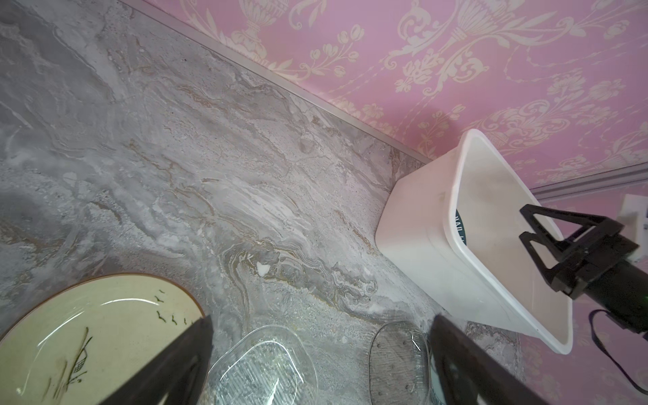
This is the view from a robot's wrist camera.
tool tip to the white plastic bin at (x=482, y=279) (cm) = 31.1
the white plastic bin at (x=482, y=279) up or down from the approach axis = down
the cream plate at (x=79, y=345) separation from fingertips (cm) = 29.9
